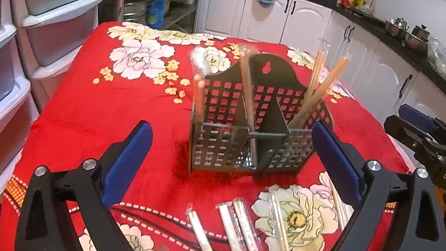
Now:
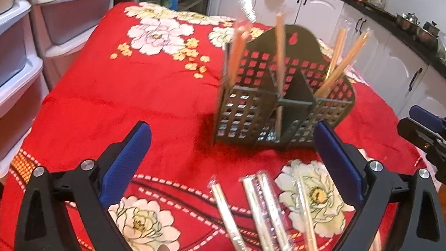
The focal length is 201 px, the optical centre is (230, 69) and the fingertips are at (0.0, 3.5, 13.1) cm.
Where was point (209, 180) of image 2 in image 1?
[187, 208]
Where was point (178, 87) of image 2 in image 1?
[158, 113]
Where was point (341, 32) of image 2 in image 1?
[319, 55]
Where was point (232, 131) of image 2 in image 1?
[207, 160]
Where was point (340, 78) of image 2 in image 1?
[318, 104]
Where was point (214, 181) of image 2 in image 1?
[191, 209]
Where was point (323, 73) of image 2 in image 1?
[300, 98]
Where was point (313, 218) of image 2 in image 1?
[290, 242]
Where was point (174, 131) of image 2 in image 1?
[153, 159]
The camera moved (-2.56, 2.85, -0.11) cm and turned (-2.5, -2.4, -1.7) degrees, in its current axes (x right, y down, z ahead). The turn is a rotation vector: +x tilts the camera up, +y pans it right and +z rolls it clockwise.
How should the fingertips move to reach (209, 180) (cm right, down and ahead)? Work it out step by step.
Same point in image 1: (187, 208)
Lens distortion: too large to triangulate
Estimated depth ≈ 21.3 cm
Right of the camera ≈ -2.5 cm
Down from the camera ≈ 13.3 cm
Offset = (right, down, depth) − fingertips = (-2.5, 13.3, 21.3) − (0.0, 3.5, 13.1) = (-2.5, 9.8, 8.2) cm
Between the fingers? no
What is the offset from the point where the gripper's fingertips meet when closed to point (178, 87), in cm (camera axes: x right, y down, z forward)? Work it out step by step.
Same point in image 1: (158, 113)
Lens distortion: too large to triangulate
Estimated depth ≈ 34.1 cm
Right of the camera ≈ -9.0 cm
Down from the camera ≈ 3.2 cm
Offset = (right, down, depth) − fingertips = (-9.0, 3.2, 34.1) − (0.0, 3.5, 13.1) = (-9.0, -0.3, 21.0) cm
Between the fingers? no
